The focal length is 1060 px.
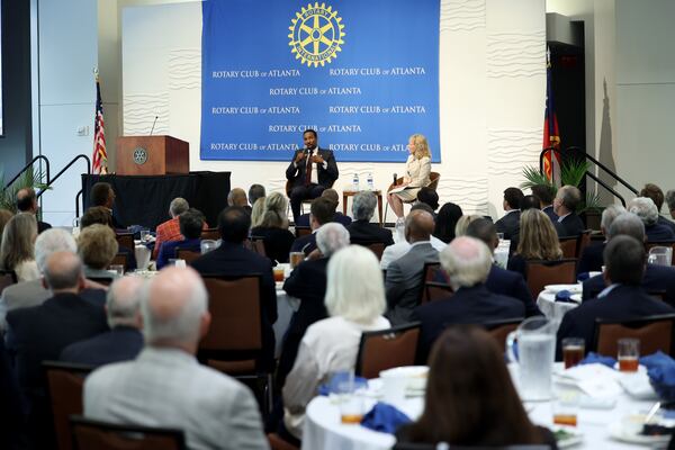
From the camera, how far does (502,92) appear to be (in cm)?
1451

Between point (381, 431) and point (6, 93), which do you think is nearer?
point (381, 431)

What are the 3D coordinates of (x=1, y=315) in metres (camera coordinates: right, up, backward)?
(-1.66, -0.45, -5.23)

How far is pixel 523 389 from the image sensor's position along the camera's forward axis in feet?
11.7

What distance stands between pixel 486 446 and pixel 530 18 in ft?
41.8

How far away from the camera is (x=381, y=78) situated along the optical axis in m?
15.1

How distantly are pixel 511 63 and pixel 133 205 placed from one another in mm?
5437

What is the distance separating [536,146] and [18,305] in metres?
10.3

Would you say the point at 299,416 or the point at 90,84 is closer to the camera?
the point at 299,416

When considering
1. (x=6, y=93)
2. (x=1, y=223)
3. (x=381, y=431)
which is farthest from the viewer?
(x=6, y=93)

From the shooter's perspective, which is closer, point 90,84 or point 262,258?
point 262,258

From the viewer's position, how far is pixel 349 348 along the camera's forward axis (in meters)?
4.08

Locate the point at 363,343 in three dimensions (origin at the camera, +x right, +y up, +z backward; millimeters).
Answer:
(98, -442, -3945)

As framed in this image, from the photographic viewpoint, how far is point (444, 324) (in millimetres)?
4320

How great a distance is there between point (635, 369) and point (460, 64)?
1130cm

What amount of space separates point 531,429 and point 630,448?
0.74 m

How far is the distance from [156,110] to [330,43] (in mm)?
3035

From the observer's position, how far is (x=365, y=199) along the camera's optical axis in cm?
817

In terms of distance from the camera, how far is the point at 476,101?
576 inches

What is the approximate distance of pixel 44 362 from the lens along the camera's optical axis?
347cm

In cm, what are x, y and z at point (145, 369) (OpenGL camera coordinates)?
(-50, -38, -276)

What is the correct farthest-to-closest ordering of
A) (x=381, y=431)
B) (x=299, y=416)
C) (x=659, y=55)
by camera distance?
(x=659, y=55) > (x=299, y=416) > (x=381, y=431)

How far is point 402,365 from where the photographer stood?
4.15 meters
